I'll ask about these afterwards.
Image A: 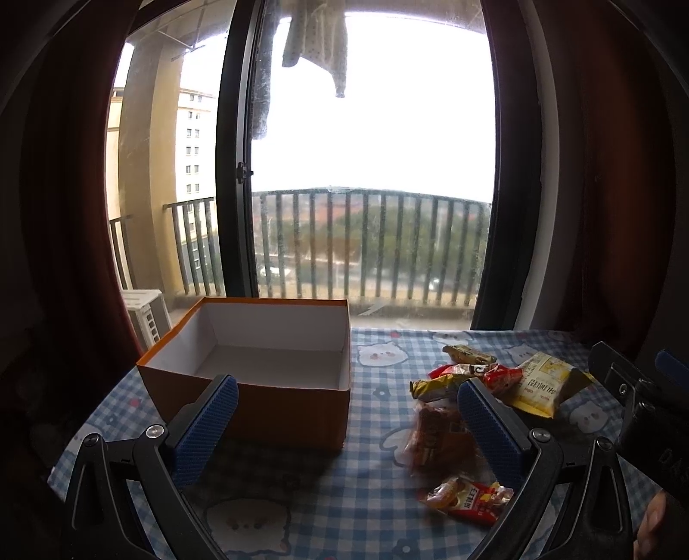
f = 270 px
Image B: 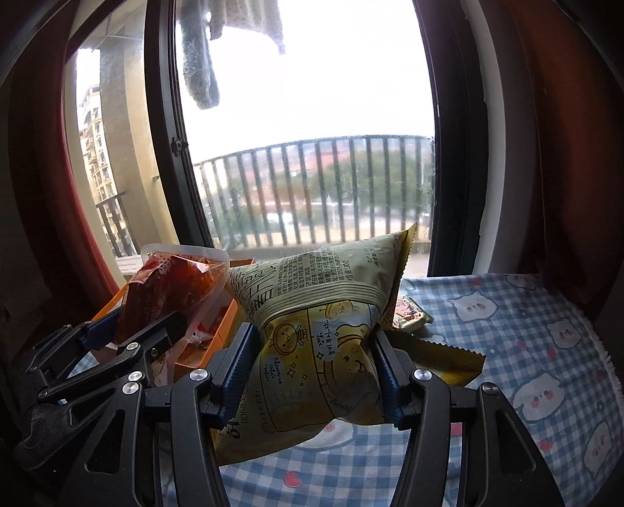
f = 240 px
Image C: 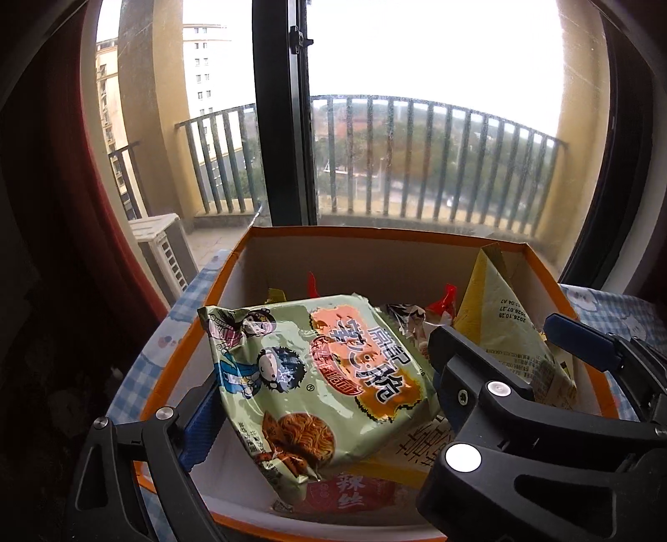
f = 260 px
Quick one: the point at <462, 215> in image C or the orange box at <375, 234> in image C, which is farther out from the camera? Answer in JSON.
{"answer": "point at <462, 215> in image C"}
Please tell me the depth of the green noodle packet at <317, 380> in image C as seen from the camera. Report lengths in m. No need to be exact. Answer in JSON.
{"answer_m": 0.09}
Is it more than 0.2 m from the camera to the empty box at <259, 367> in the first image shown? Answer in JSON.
{"answer": true}
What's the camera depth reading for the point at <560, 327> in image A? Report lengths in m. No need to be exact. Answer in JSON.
{"answer_m": 0.61}
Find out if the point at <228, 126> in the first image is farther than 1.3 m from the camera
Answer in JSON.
{"answer": false}
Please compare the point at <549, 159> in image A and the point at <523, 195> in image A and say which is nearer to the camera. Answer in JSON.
{"answer": "point at <549, 159> in image A"}
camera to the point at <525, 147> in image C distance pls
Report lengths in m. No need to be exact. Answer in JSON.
{"answer_m": 0.37}
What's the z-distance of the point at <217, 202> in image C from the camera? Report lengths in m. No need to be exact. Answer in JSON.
{"answer_m": 2.08}
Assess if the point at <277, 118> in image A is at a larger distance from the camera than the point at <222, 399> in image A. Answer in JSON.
{"answer": true}
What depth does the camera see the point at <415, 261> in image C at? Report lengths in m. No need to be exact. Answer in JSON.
{"answer_m": 0.24}
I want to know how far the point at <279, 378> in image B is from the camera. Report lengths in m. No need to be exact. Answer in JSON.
{"answer_m": 0.09}
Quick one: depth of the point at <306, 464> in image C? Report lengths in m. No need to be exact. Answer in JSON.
{"answer_m": 0.07}
